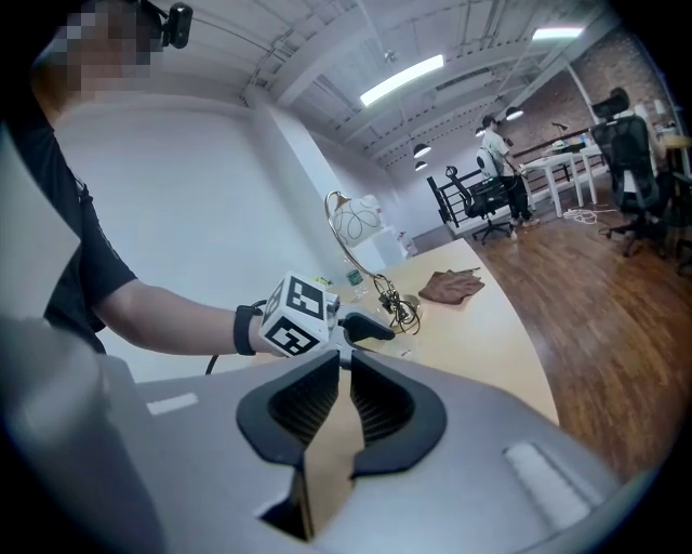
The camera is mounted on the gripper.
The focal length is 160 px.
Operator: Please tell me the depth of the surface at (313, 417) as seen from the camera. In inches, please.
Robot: It's about 2.8 inches away.
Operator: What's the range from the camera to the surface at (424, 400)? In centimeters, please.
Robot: Maybe 5.3 centimeters.
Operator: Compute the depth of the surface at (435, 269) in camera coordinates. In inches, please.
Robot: That's 23.5 inches.
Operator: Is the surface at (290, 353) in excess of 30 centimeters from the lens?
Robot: No
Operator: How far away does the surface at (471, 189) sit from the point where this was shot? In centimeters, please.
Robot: Roughly 191.4 centimeters.
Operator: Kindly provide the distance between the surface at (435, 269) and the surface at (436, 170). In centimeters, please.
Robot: The distance is about 515.0 centimeters.
